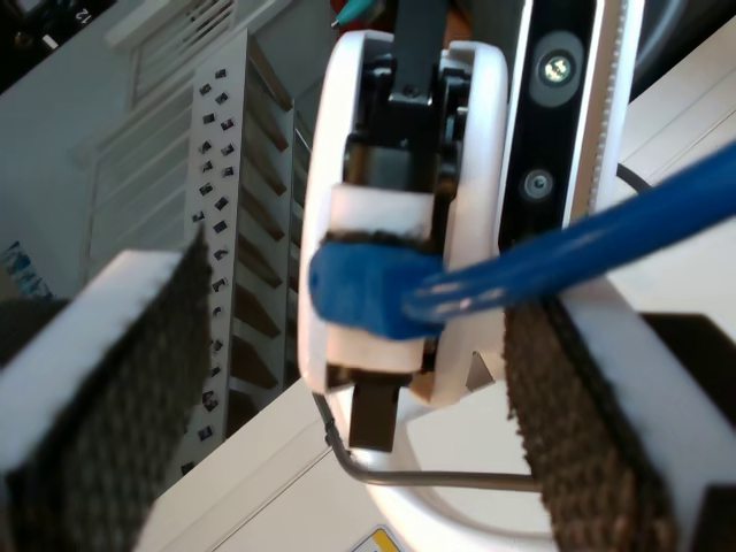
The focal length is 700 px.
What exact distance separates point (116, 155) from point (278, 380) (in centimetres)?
154.3

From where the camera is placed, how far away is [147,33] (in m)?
3.842

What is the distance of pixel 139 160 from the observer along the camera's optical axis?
12.889ft

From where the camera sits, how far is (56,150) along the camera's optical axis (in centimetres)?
387.9

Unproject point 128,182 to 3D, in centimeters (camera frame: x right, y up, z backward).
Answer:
(-138.3, 50.9, -392.8)

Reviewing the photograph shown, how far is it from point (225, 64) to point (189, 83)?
0.754 ft

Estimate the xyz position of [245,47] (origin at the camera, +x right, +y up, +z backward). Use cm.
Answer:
(-72.9, 125.8, -392.2)

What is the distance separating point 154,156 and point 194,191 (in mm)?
324

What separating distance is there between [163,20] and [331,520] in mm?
3262

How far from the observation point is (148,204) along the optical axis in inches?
154.02

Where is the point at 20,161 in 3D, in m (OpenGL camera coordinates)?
(-1.946, 0.612, -3.856)

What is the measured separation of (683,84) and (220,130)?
107.52 inches

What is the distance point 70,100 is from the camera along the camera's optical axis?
3840mm

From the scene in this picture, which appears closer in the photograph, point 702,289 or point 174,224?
point 702,289

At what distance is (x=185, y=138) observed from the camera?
3.909 meters

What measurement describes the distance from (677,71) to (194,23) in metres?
2.923

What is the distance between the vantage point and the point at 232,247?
148.64 inches

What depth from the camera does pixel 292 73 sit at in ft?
15.368

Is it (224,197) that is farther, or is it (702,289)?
(224,197)

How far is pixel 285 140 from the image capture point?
5.020 m
